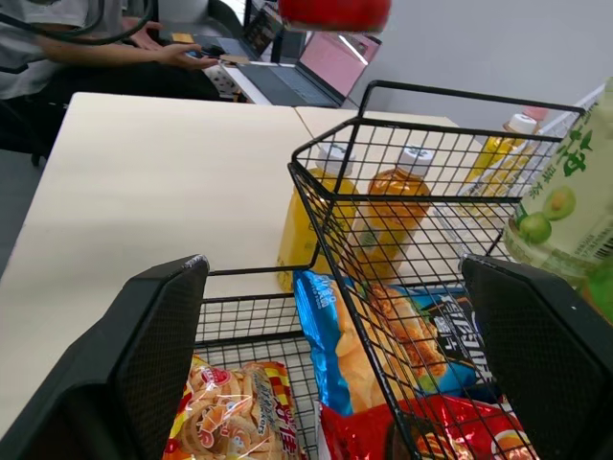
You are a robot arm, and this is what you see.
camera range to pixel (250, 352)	33.6 centimetres
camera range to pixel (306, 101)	105.4 centimetres
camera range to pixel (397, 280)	40.7 centimetres
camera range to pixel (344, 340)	27.9 centimetres
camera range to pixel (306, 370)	32.9 centimetres
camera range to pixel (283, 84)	113.0 centimetres
